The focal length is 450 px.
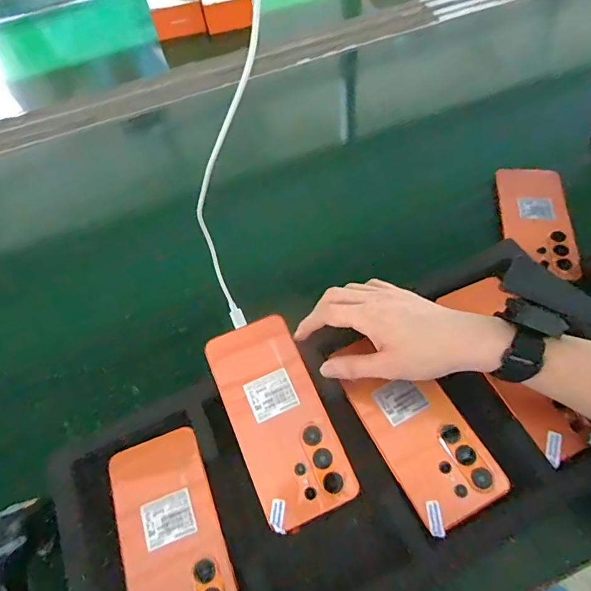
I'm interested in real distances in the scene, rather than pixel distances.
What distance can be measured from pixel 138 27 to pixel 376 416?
1373mm

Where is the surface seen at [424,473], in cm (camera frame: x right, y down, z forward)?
(10.5, 14.5, 37.0)

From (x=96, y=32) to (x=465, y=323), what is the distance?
138.7cm

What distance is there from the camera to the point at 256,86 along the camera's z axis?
5.037 ft

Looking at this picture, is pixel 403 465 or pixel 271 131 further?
pixel 271 131

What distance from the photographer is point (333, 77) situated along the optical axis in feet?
4.871

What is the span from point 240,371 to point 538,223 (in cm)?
39.5

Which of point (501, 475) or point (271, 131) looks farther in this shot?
point (271, 131)

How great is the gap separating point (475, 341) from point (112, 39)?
55.29 inches

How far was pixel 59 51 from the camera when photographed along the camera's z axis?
49.74 inches

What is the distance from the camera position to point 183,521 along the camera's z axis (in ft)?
1.194

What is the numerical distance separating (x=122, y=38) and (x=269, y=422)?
135.1 centimetres

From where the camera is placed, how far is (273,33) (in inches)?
52.42

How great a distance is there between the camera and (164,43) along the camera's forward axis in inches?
35.55

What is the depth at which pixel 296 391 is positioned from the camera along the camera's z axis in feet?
1.305

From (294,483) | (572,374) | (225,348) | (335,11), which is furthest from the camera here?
(335,11)

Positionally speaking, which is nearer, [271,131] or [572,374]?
[572,374]

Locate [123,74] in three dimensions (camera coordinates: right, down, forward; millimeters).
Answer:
(-530, -677, 1391)

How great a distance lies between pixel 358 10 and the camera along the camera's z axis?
1183 mm

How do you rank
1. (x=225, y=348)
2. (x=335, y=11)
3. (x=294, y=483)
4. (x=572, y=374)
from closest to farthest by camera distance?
(x=572, y=374), (x=294, y=483), (x=225, y=348), (x=335, y=11)

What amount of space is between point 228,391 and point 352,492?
0.132 metres

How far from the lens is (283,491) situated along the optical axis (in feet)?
1.197

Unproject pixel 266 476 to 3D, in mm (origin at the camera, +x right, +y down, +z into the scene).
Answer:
(-24, 148, 369)
